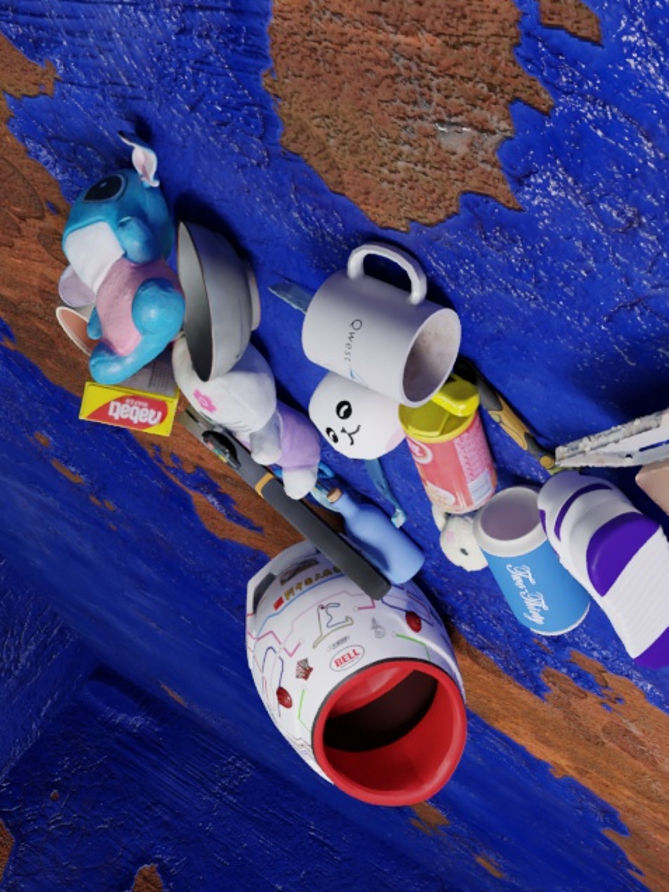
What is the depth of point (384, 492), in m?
1.359
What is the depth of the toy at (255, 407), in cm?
131.8
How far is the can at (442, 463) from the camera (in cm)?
112.7
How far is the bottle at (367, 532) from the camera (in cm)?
144.2
